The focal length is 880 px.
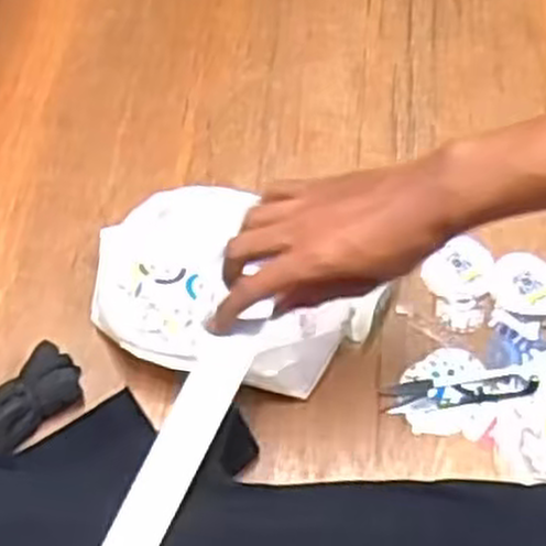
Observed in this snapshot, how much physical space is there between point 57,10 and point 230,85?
208mm

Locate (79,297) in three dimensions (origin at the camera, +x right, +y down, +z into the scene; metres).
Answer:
(-0.158, 0.020, 0.726)

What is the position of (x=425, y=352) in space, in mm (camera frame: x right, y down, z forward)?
(121, 63, 700)

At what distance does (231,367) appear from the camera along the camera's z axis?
2.068ft

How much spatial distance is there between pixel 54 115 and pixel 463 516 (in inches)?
20.48

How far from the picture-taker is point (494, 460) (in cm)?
65.3

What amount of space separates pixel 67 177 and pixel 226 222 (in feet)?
0.570

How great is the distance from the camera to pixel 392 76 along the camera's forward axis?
84.1 cm

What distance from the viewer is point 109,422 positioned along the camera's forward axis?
66.5 cm

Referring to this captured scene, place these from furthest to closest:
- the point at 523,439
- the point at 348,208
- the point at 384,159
the point at 384,159, the point at 523,439, the point at 348,208

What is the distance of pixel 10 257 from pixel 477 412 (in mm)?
402

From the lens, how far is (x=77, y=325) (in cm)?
70.7

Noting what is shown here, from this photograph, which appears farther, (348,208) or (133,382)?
(133,382)

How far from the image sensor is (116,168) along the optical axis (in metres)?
0.796

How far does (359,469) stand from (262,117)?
1.113 ft

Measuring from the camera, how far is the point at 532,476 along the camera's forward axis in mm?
642

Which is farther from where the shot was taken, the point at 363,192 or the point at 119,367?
the point at 119,367

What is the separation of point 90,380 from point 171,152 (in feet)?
0.761

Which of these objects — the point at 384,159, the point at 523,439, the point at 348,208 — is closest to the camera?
the point at 348,208

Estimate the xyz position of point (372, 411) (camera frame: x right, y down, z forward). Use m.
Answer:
(0.076, 0.105, 0.678)

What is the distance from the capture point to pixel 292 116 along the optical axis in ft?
2.680

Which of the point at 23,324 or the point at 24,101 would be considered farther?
the point at 24,101

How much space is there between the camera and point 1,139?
81.1 centimetres
